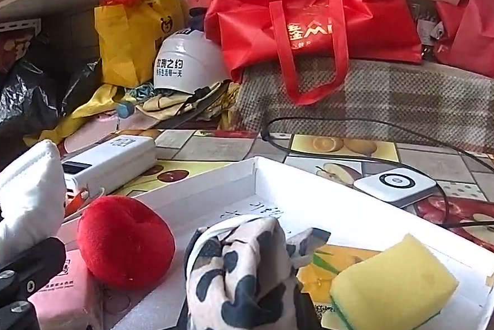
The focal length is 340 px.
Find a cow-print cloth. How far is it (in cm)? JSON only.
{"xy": [243, 289], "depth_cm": 7.7}
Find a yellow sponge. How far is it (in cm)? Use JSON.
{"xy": [388, 294], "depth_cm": 14.4}
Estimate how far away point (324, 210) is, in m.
0.278
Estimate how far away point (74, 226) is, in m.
0.233
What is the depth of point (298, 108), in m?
0.619
